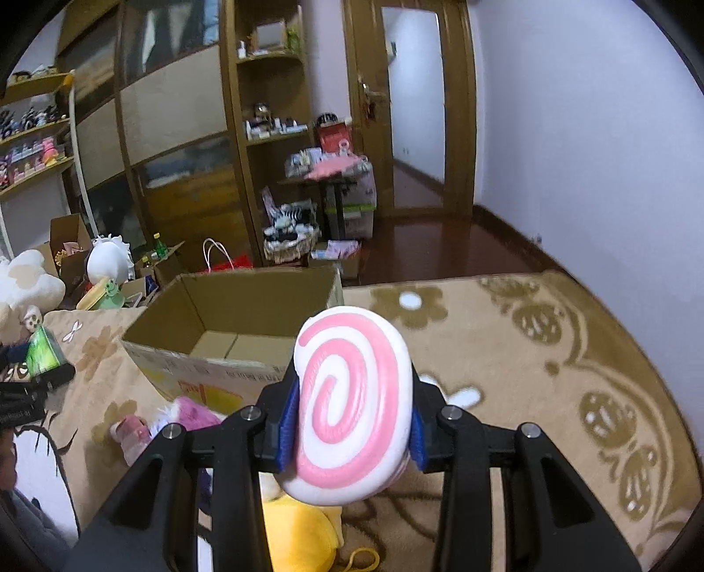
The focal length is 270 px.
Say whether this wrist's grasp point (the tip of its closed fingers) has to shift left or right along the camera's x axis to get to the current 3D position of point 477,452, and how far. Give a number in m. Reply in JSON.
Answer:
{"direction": "right", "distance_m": 0.032}

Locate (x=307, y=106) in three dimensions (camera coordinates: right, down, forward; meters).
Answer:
(-0.236, -1.004, 1.206)

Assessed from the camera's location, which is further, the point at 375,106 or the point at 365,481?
the point at 375,106

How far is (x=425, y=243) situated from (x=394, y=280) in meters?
0.478

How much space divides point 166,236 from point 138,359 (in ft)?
4.800

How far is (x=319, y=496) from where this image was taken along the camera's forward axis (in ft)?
0.230

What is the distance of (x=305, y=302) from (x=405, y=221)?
5.863ft

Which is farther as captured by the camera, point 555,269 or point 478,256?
point 478,256

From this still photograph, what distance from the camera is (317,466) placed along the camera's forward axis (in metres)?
0.076

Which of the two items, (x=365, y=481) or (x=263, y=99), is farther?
(x=263, y=99)

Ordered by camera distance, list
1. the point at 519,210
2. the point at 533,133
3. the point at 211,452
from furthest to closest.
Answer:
the point at 519,210 > the point at 533,133 > the point at 211,452

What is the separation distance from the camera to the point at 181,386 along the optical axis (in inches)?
9.64

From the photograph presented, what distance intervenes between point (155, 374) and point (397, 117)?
1.949 metres

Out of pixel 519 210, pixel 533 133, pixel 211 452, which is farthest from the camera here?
pixel 519 210

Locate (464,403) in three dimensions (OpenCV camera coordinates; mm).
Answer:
(121, 119, 256)

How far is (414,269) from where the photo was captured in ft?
4.569

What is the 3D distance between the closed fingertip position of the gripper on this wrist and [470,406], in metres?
0.193

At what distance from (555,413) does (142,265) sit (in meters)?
1.508

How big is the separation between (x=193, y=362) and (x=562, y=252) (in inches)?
61.32

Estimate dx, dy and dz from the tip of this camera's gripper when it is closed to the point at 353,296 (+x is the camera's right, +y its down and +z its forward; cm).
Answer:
(0.3, -3.0, 30.5)

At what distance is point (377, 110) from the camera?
4.960 feet

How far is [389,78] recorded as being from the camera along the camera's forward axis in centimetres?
141.4

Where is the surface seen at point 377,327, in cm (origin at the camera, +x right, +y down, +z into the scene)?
(1.0, 1.3, 10.2)

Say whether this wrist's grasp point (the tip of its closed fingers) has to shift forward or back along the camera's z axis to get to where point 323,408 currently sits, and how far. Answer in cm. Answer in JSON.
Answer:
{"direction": "back", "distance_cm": 4.1}

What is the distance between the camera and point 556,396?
228 millimetres

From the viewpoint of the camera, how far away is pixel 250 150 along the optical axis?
111.2 centimetres

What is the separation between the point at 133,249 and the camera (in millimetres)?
1361
